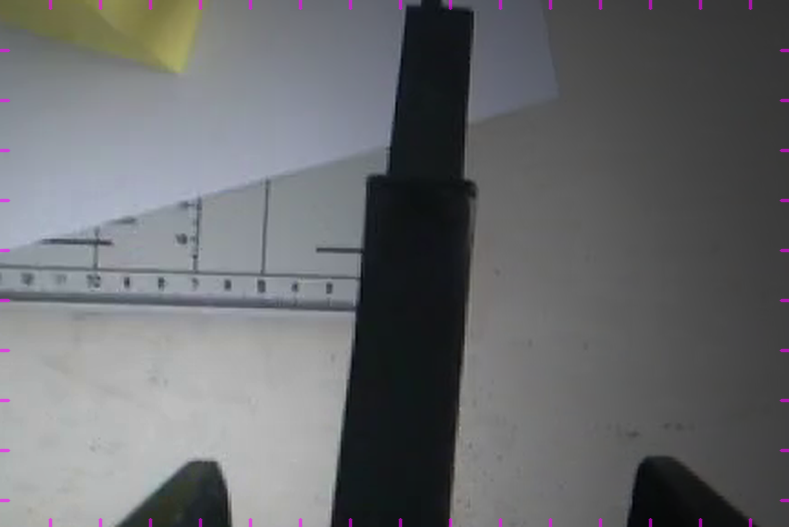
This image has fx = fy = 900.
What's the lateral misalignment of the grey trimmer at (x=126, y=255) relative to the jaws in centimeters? 8.9 centimeters left
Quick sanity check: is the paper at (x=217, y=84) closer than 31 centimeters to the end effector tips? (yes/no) Yes
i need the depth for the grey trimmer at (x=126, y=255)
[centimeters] 27.0 centimeters
